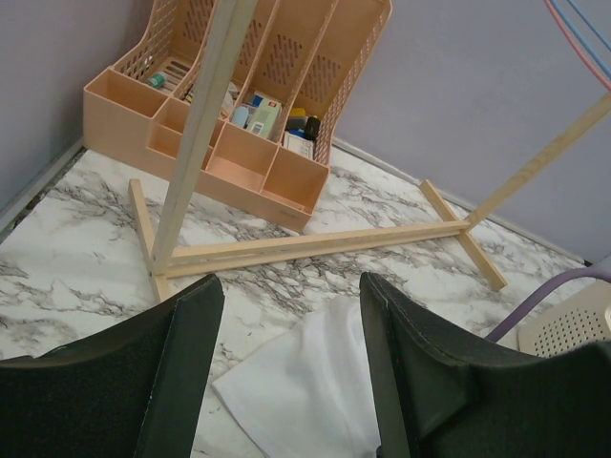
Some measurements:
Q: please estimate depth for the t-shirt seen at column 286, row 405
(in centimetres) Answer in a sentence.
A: The t-shirt seen at column 286, row 405 appears at a camera distance of 40.2 cm.
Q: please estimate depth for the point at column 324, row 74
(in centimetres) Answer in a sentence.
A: The point at column 324, row 74 appears at a camera distance of 70.8 cm.
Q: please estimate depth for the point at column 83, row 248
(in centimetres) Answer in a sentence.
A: The point at column 83, row 248 appears at a camera distance of 41.2 cm.
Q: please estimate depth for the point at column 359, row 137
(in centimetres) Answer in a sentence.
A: The point at column 359, row 137 appears at a camera distance of 80.5 cm.
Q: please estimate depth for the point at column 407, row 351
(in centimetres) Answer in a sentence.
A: The point at column 407, row 351 appears at a camera distance of 8.3 cm.
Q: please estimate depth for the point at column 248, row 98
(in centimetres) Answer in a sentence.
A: The point at column 248, row 98 appears at a camera distance of 71.0 cm.
